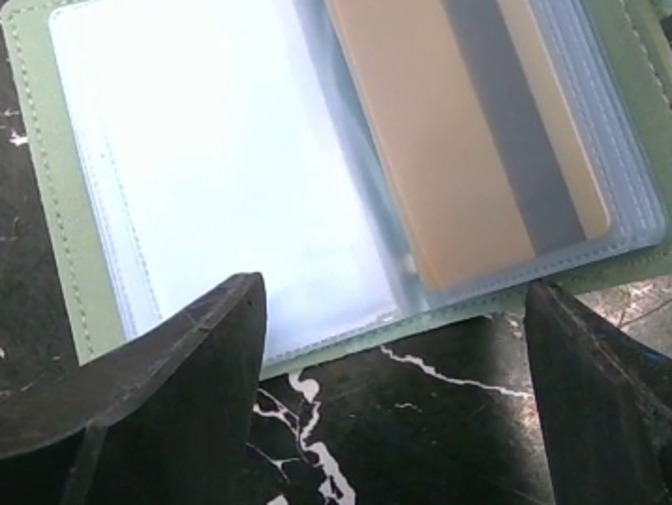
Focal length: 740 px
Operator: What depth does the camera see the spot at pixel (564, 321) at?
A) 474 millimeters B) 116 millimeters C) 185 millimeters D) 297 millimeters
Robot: B) 116 millimeters
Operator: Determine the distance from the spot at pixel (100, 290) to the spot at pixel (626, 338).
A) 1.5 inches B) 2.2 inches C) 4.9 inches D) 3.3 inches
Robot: C) 4.9 inches
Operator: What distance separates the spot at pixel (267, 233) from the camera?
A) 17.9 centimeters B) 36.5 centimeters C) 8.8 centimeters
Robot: A) 17.9 centimeters
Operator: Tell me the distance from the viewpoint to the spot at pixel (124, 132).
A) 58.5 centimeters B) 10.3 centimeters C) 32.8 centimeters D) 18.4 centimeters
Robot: D) 18.4 centimeters
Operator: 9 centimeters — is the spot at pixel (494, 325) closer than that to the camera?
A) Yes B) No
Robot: B) No
